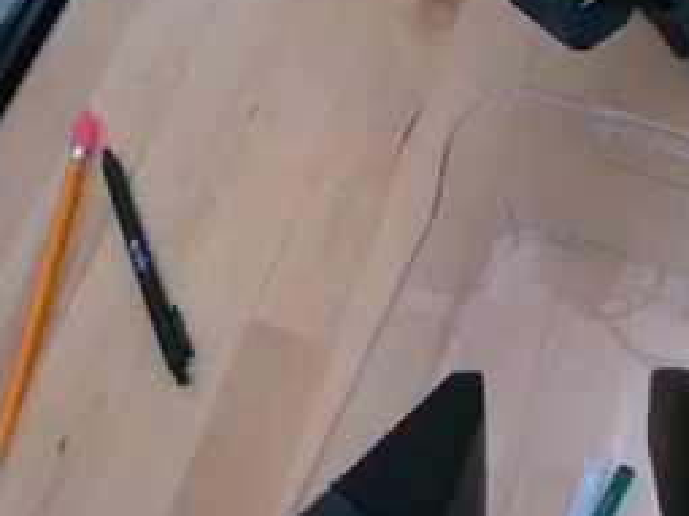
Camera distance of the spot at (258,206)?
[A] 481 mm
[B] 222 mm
A
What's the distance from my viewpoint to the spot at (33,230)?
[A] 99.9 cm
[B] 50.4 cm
B
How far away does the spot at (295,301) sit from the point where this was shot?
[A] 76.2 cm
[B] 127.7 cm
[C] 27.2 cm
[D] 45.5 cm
D
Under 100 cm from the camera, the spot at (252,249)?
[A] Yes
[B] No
A
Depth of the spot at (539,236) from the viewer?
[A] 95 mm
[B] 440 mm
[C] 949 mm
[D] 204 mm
B
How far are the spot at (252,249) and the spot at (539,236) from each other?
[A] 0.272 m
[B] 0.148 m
B
